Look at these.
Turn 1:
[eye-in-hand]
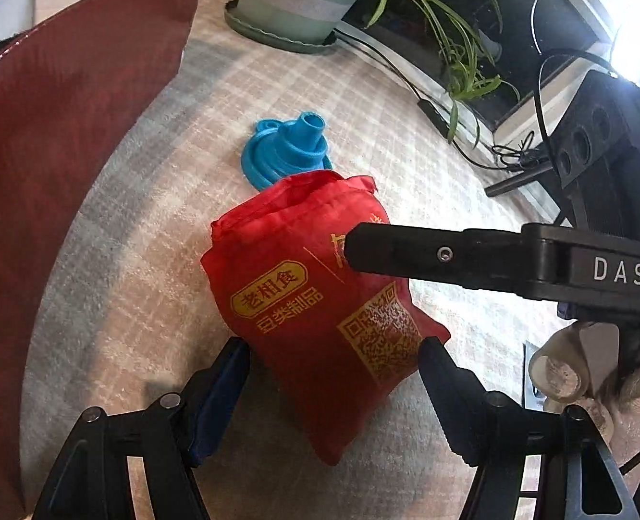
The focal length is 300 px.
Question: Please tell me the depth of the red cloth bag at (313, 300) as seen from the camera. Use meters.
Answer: The red cloth bag at (313, 300) sits about 0.114 m away.

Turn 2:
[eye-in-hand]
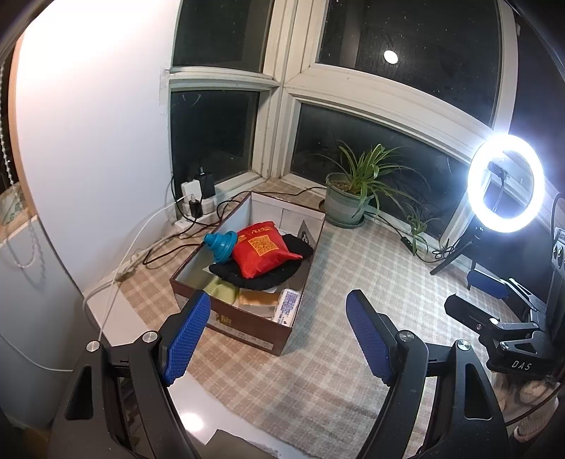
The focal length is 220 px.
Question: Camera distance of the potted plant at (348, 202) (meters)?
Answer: It's about 0.576 m away.

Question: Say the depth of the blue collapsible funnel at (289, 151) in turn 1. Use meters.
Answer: Close to 0.162 m.

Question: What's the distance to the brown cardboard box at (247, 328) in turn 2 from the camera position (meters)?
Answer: I'd say 0.287 m.

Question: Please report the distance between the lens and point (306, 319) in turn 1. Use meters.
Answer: Close to 0.113 m.

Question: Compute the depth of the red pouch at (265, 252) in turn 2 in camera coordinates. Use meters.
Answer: 0.324 m.

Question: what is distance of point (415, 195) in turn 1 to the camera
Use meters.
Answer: That's 0.245 m.

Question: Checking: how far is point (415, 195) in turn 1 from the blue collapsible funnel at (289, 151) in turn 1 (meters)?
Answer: Roughly 0.132 m in a straight line.

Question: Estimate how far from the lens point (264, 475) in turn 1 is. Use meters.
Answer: I'd say 0.106 m.

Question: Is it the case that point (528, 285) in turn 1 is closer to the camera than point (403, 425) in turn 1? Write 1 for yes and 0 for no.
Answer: 1

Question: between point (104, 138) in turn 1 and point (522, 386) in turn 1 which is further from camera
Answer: That's point (522, 386) in turn 1.

